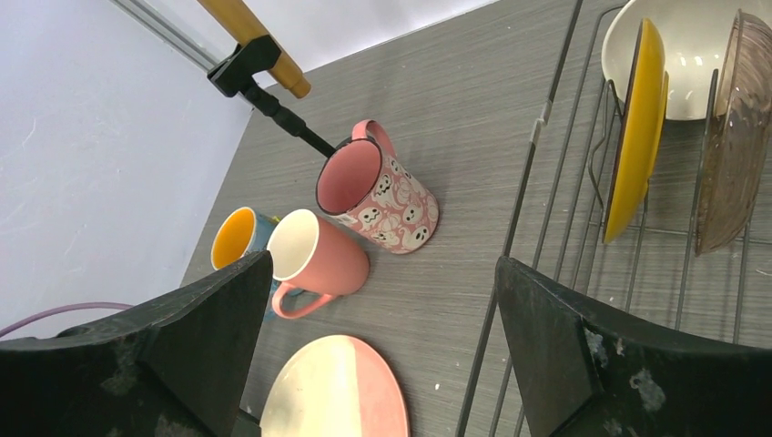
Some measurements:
Input: If a pan meant to centre the yellow plate near (x=647, y=90) went the wrong way, which edge of the view would the yellow plate near (x=647, y=90) drift toward, left or right?
A) left
B) right
Output: B)
Input: If a spotlight crossed the photo starting at the right edge, would it light the white bowl near (x=693, y=22) after or before lighting the centre?
A) after
B) before
Output: B)
Input: Left or right: which direction should I push the white bowl near (x=693, y=22) to widen its gap from the photo's centre line?
A) left
B) right
Output: B)
